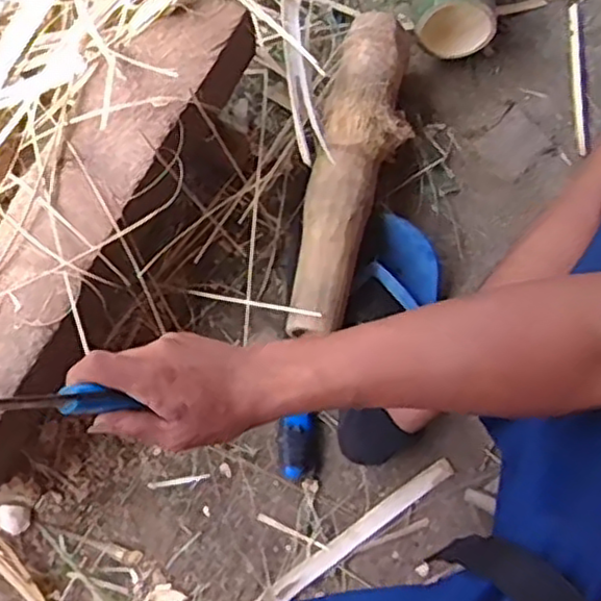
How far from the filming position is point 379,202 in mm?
925

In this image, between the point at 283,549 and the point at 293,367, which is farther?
the point at 283,549

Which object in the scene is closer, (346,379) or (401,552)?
(346,379)

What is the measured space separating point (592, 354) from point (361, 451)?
0.393 metres

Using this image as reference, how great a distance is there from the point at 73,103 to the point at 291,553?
1.725 ft

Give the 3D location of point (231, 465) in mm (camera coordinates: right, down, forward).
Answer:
(-77, 182, 808)

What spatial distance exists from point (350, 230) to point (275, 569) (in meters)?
0.374

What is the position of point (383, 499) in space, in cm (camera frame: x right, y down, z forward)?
(9.2, 22.0, 82.4)

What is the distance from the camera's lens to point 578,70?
1.049m

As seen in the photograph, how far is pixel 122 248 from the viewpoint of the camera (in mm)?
697

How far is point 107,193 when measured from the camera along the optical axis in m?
0.693

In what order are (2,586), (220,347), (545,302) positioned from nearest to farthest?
(545,302), (220,347), (2,586)

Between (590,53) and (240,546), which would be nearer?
(240,546)

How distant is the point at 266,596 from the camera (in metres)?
0.766

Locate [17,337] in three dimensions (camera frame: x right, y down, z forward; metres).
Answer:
(-0.266, 0.035, 0.664)

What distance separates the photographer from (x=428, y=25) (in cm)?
96.0

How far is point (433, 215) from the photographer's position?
942mm

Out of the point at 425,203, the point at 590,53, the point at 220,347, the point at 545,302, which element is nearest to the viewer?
the point at 545,302

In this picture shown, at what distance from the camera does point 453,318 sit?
1.552 ft

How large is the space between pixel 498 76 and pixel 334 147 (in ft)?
1.059

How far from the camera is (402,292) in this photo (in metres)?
0.847

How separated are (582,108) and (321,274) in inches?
19.42

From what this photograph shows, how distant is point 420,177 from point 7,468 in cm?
60.7
